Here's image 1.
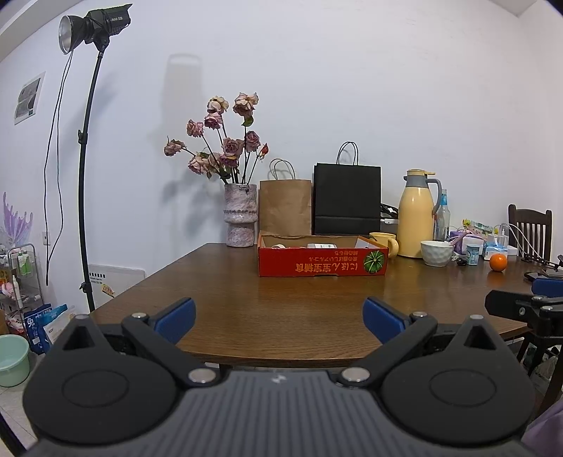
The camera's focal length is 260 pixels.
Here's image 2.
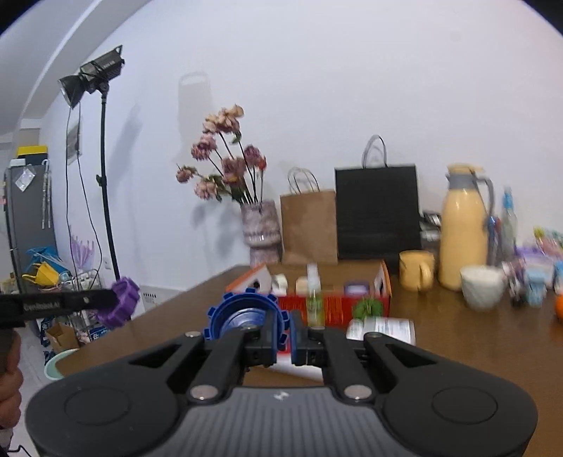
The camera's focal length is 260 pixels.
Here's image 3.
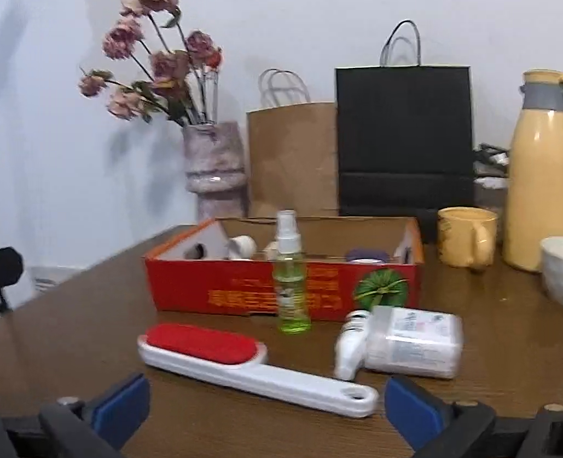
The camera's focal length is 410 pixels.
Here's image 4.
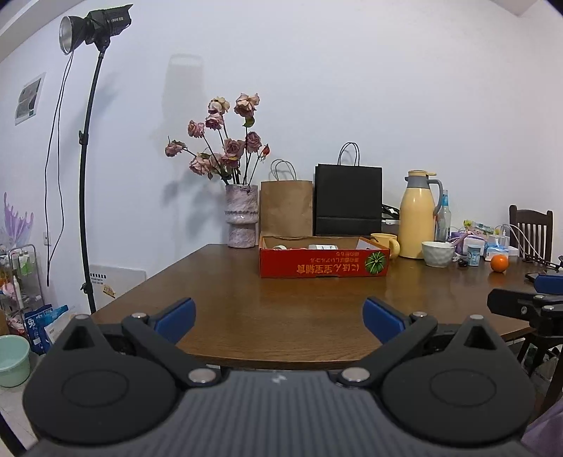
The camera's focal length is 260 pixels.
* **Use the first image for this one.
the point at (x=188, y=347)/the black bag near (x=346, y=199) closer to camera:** the point at (x=188, y=347)
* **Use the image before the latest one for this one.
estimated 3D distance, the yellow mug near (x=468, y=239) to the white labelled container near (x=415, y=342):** 31.3 cm
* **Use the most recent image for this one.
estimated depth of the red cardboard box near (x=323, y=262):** 61.9 cm
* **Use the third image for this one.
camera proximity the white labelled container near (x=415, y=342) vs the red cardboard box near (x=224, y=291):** the white labelled container
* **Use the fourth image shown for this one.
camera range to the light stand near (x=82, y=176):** 76.0 cm
